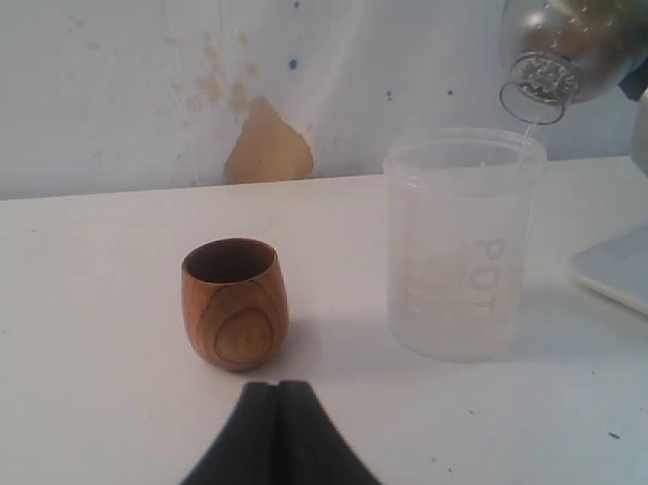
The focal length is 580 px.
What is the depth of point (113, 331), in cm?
46.1
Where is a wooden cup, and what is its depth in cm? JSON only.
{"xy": [233, 304], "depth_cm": 37.3}
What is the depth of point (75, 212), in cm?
67.2
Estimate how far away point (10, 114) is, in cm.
69.1
